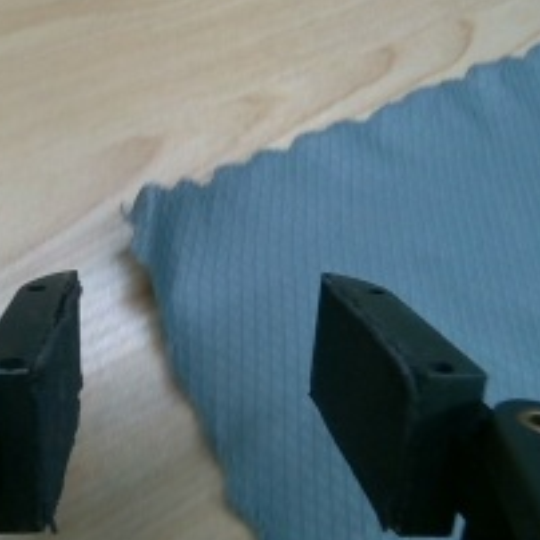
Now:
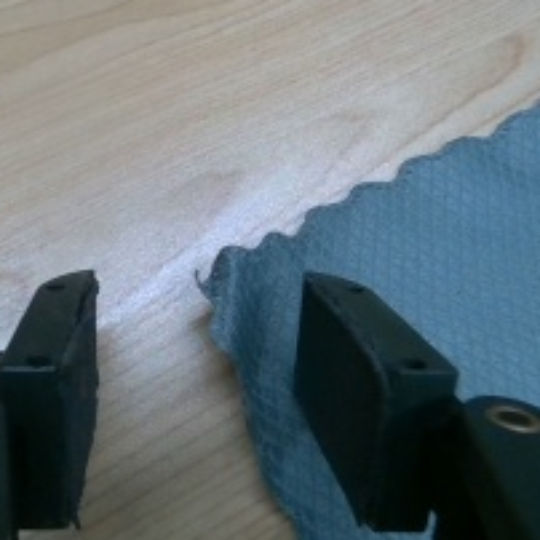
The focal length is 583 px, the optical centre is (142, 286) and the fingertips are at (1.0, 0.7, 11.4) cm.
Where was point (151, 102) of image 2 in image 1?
[88, 79]
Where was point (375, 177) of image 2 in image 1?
[273, 146]
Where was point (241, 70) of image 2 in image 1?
[166, 59]
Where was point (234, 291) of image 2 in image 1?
[150, 219]
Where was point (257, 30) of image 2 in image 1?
[181, 29]
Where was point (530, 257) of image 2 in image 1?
[394, 212]
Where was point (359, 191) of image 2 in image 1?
[259, 155]
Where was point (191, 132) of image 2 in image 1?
[122, 104]
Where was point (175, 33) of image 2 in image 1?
[111, 26]
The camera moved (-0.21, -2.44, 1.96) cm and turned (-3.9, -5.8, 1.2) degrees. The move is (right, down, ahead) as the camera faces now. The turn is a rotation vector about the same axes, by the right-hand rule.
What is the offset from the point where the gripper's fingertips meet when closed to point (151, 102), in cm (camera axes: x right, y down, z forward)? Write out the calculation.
In image 1: (88, 79)
Lens distortion: small
With the camera's turn undone = (88, 79) rotated by (3.9, 5.8, -1.2) degrees = (142, 35)
Parallax in y = 35 - 102 = -67 px
Pixels from centre = 35 - 286 = -251 px
Depth = (focal length · move down - pixels from centre · move ahead) / parallax = (583 · (-2.44) - (-251) · 1.96) / (-67) = (-1422.52 - (-491.96)) / (-67) = -930.56 / (-67) = 13.9 cm
Right of the camera = (x - centre x) · depth / focal length = (151 - 142) · 13.9 / 583 = 0.2 cm
Down from the camera = (y - centre y) · depth / focal length = (102 - 286) · 13.9 / 583 = -4.4 cm
From the fingertips = (right, down, depth) - fingertips = (0.2, -4.4, 13.9) - (1.0, 0.7, 11.4) = (-0.8, -5.1, 2.5) cm
Would the fingertips close on that exact spot? no
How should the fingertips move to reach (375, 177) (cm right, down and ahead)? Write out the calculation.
In image 1: (273, 146)
Lens distortion: small
With the camera's turn undone = (273, 146) rotated by (3.9, 5.8, -1.2) degrees = (336, 95)
Parallax in y = 95 - 177 = -82 px
Pixels from centre = 95 - 286 = -191 px
Depth = (focal length · move down - pixels from centre · move ahead) / parallax = (583 · (-2.44) - (-191) · 1.96) / (-82) = (-1422.52 - (-374.36)) / (-82) = -1048.16 / (-82) = 12.8 cm
Right of the camera = (x - centre x) · depth / focal length = (375 - 142) · 12.8 / 583 = 5.1 cm
Down from the camera = (y - centre y) · depth / focal length = (177 - 286) · 12.8 / 583 = -2.4 cm
From the fingertips = (right, down, depth) - fingertips = (5.1, -2.4, 12.8) - (1.0, 0.7, 11.4) = (4.1, -3.1, 1.4) cm
Would the fingertips close on that exact spot? no
